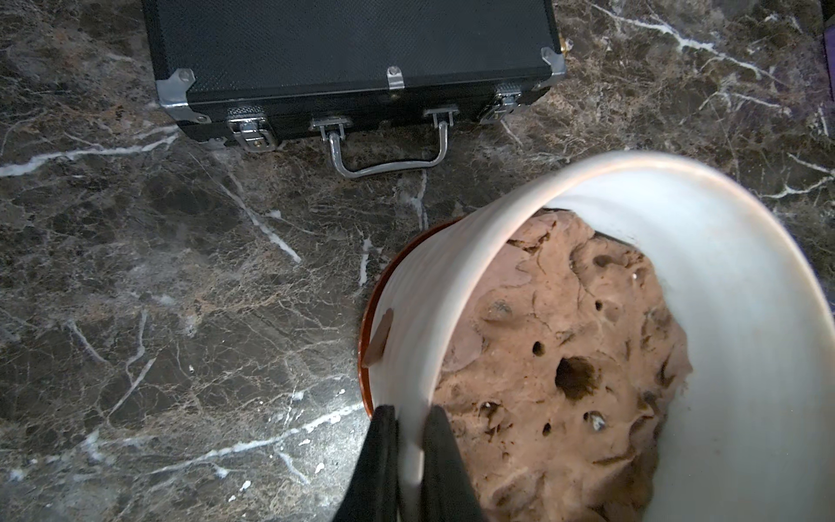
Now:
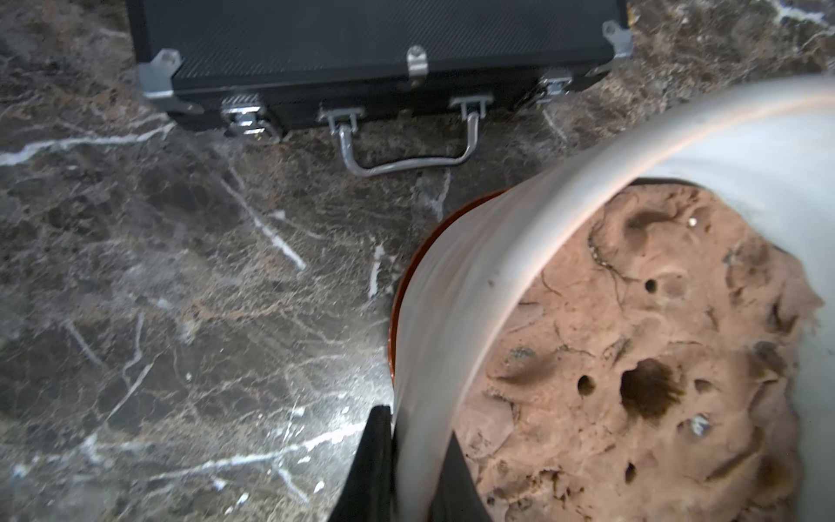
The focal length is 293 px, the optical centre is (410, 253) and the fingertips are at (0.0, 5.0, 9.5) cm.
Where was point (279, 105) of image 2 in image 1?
[277, 117]
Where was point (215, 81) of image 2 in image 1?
[224, 94]
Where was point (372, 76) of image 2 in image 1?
[358, 90]
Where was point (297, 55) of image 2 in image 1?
[294, 73]
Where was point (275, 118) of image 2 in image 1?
[273, 128]
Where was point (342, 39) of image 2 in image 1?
[332, 60]
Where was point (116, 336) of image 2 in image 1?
[119, 333]
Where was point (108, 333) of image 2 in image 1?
[111, 331]
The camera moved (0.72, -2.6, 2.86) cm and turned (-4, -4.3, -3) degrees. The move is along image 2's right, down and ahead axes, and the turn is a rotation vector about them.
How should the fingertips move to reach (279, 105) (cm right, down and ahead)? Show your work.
Same point in image 1: (277, 117)
Lens distortion: small
With the camera's turn undone = (277, 117) rotated by (4, 4.3, 3) degrees = (306, 90)
Shift in x = 306 - 279 = 27 px
Pixels from centre = 306 - 410 = -104 px
Depth = (focal length · move right - pixels from centre · move ahead) / shift = (293 · 0.72 - (-104) · 2.86) / 27 = (210.96 - (-297.44)) / 27 = 508.4 / 27 = 18.8 cm
Right of the camera ≈ -8.4 cm
Down from the camera ≈ -8.8 cm
From the fingertips = (right, down, depth) - fingertips = (-8.4, -8.8, 18.8) - (0.0, 5.0, 9.5) = (-8.4, -13.8, 9.3) cm
Between the fingers? no
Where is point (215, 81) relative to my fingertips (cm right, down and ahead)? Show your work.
Same point in image 1: (224, 94)
Lens distortion: small
With the camera's turn undone = (224, 94) rotated by (4, 4.3, 3) degrees = (255, 65)
Shift in x = 255 - 215 = 40 px
Pixels from centre = 255 - 410 = -155 px
Depth = (focal length · move right - pixels from centre · move ahead) / shift = (293 · 0.72 - (-155) · 2.86) / 40 = (210.96 - (-443.3)) / 40 = 654.26 / 40 = 16.4 cm
Right of the camera ≈ -10.9 cm
Down from the camera ≈ -9.0 cm
From the fingertips = (right, down, depth) - fingertips = (-10.9, -9.0, 16.4) - (0.0, 5.0, 9.5) = (-10.9, -14.0, 6.9) cm
Between the fingers? no
